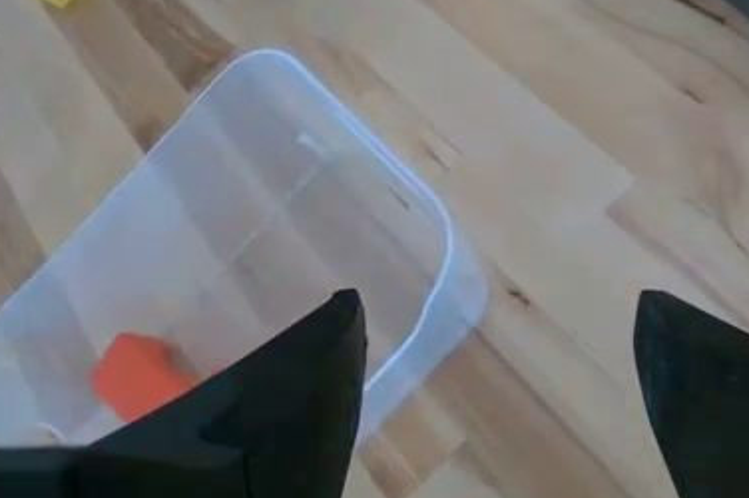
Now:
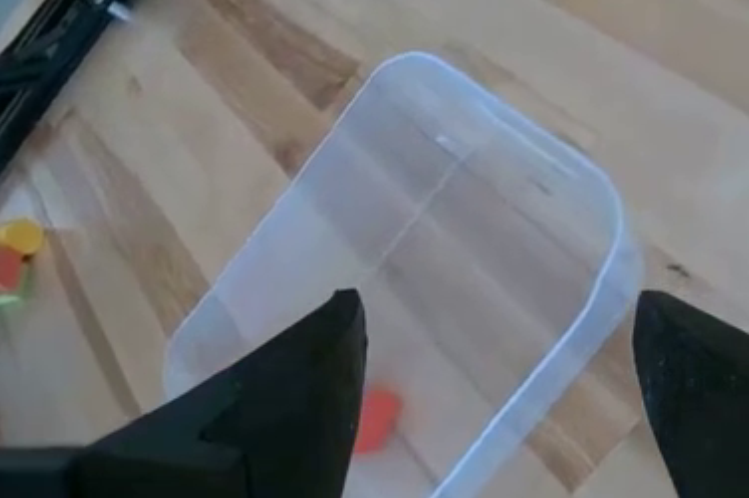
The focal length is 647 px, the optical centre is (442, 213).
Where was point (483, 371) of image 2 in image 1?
hidden
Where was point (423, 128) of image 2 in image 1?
[286, 125]
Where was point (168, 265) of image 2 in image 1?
[4, 239]
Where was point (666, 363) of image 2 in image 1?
on the gripper
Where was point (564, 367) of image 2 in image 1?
[397, 385]
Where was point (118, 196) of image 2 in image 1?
out of view
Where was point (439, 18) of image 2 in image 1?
[319, 10]
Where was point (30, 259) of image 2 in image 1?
out of view
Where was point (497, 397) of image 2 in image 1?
hidden
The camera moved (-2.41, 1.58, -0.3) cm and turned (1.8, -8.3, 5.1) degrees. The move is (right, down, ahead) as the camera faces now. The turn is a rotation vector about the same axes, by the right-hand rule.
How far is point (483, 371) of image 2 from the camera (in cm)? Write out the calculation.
Match in image 1: hidden, so can't triangulate
Depth: about 30.9 cm
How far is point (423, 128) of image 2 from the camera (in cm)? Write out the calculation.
Match in image 1: (286, 125)
Lens distortion: small
Without the rotation = (286, 125) rotated by (-1.8, 8.3, -5.1) degrees = (377, 157)
Parallax in x = 377 - 423 = -46 px
Pixels from centre = 377 - 442 = -65 px
Depth = (focal length * move right - pixels from centre * move ahead) / parallax = (647 * (-2.41) - (-65) * (-0.3)) / (-46) = (-1559.27 - 19.5) / (-46) = -1578.77 / (-46) = 34.3 cm
